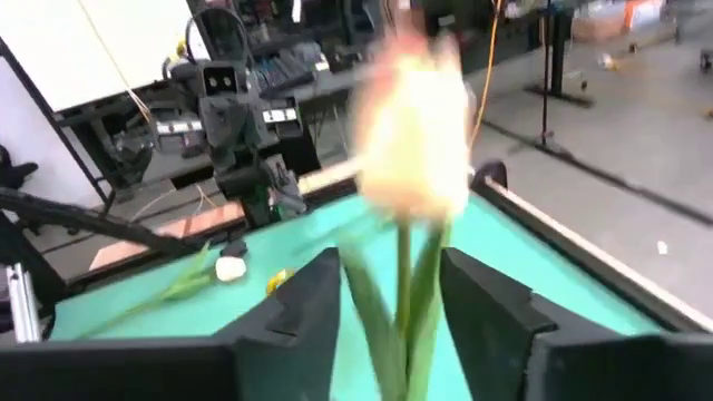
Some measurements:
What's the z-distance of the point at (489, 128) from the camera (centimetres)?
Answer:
roughly 280 cm
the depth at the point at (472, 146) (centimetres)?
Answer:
roughly 261 cm
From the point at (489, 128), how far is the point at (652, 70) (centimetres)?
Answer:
roughly 156 cm
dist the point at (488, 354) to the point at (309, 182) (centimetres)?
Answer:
roughly 74 cm
